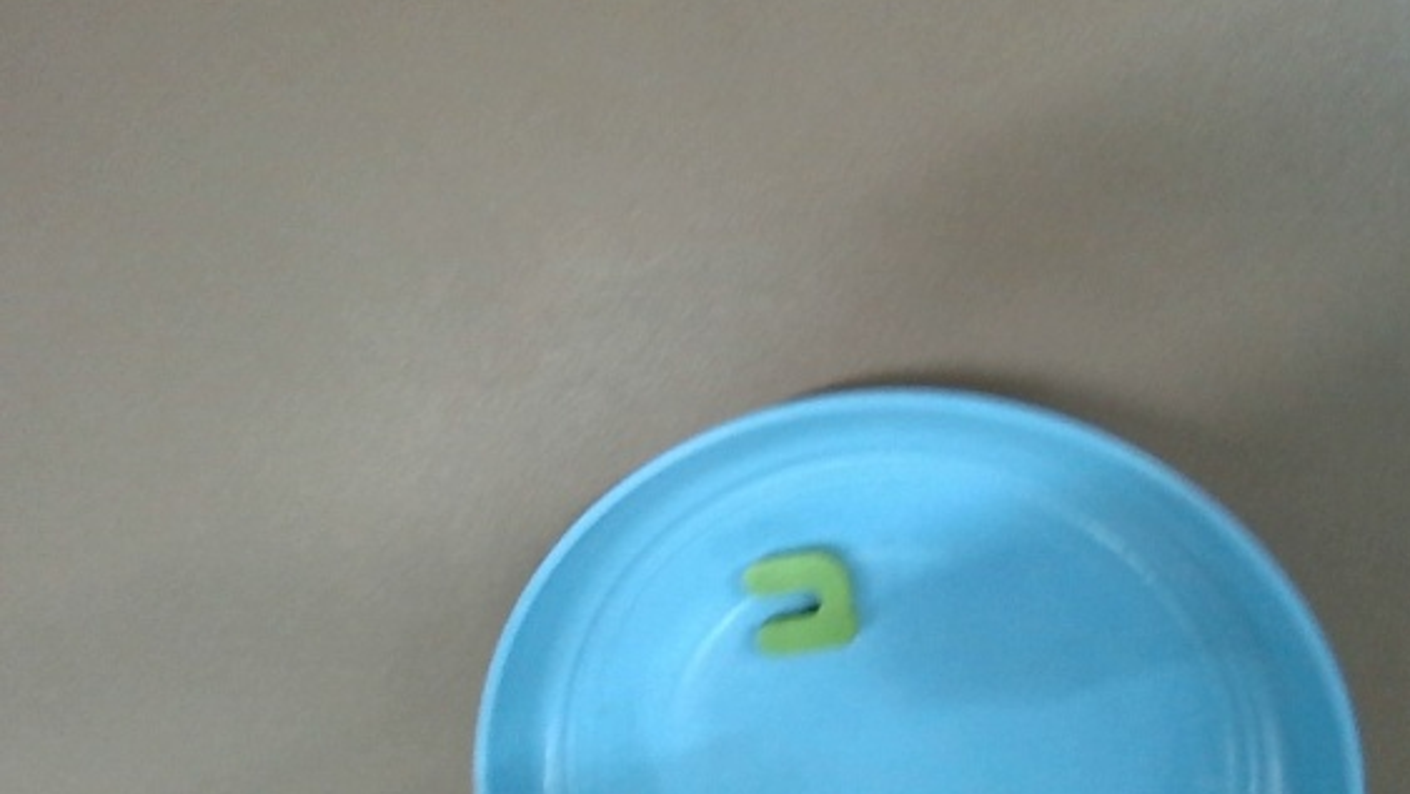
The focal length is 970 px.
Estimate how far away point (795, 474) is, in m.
0.223
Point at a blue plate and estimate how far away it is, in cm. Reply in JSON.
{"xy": [1088, 677], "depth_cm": 23.0}
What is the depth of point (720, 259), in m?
0.224
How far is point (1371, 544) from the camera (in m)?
0.220
